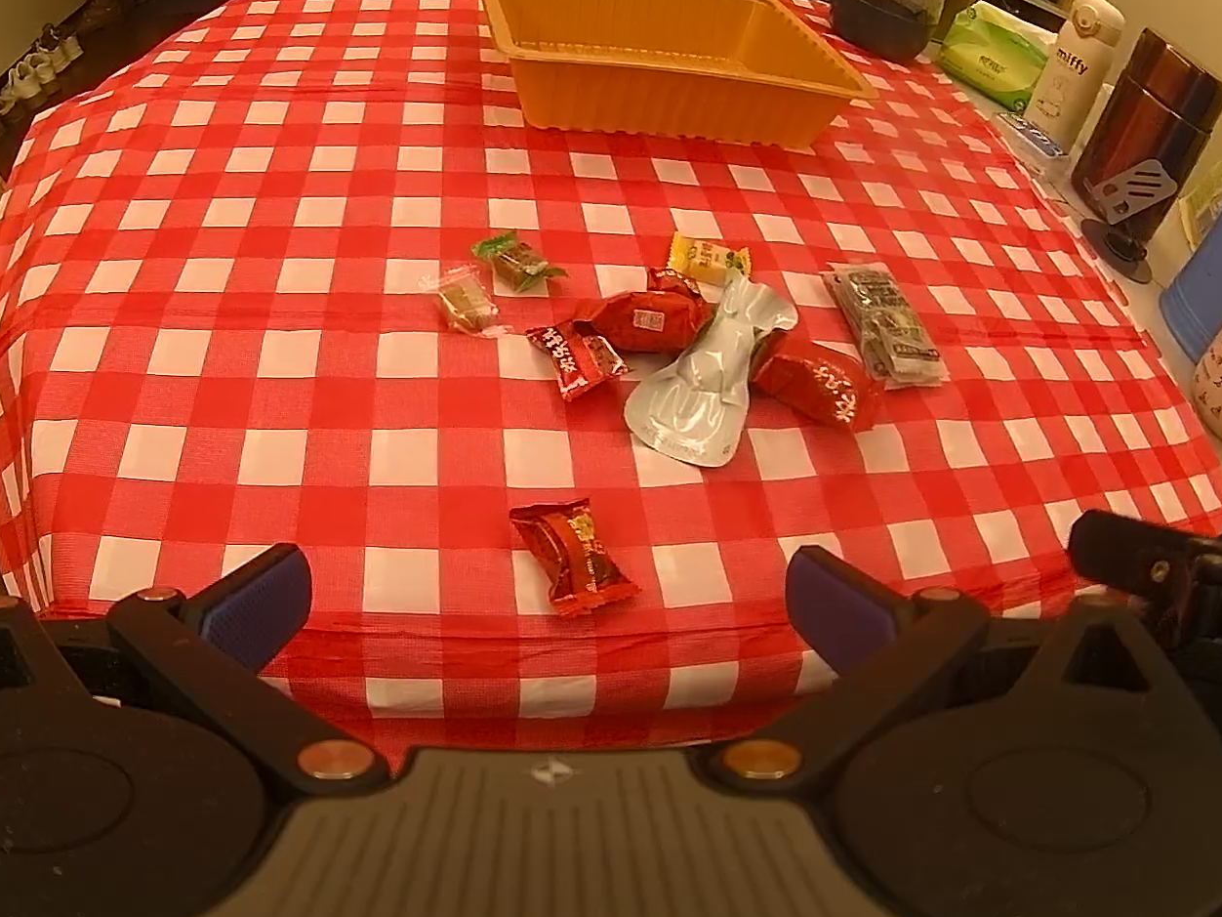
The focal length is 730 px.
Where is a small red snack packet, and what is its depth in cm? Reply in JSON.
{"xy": [560, 533], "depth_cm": 26.0}
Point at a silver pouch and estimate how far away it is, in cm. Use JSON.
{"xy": [685, 410], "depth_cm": 30.9}
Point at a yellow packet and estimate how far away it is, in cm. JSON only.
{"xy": [702, 260], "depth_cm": 38.7}
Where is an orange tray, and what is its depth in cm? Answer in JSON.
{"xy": [696, 79], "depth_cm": 44.0}
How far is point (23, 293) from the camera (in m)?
0.332
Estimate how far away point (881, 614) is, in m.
0.097
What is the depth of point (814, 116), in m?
0.477
